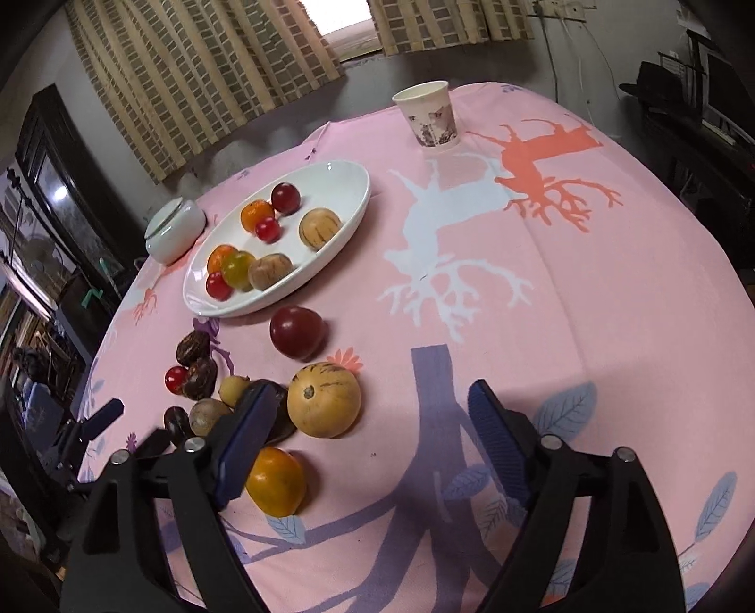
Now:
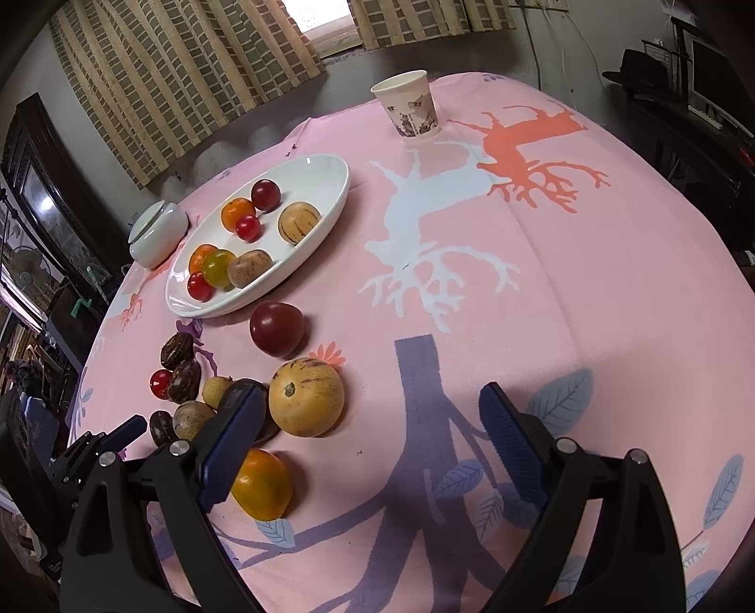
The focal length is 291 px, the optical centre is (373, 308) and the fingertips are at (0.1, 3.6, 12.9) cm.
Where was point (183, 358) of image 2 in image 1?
[200, 355]
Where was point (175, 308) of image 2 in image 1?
[192, 305]
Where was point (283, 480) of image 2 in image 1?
[298, 479]
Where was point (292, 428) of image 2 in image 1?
[310, 429]
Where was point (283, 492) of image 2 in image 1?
[297, 489]
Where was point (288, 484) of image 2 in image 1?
[302, 482]
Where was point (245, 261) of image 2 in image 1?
[266, 264]
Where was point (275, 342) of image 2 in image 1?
[294, 345]
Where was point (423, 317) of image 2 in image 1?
[439, 327]
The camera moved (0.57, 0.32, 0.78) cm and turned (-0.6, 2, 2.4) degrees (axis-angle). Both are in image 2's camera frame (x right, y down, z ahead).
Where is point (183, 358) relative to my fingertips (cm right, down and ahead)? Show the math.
Match in image 1: (200, 355)
Lens distortion: too large to triangulate
Estimated depth: about 23.2 cm
Right of the camera: about -18.2 cm
Down from the camera: about 4.8 cm
From the fingertips = (right, down, depth) - fingertips = (-18.2, 4.8, 23.2) - (0.1, 3.6, 12.9) = (-18.3, 1.2, 10.3) cm
Would the fingertips close on that exact spot? no
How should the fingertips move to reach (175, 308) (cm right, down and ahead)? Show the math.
Match in image 1: (192, 305)
Lens distortion: too large to triangulate
Estimated depth: about 24.9 cm
Right of the camera: about -20.5 cm
Down from the camera: about 0.0 cm
From the fingertips = (right, down, depth) - fingertips = (-20.5, 0.0, 24.9) - (0.1, 3.6, 12.9) = (-20.6, -3.6, 12.0) cm
Would the fingertips close on that exact spot? no
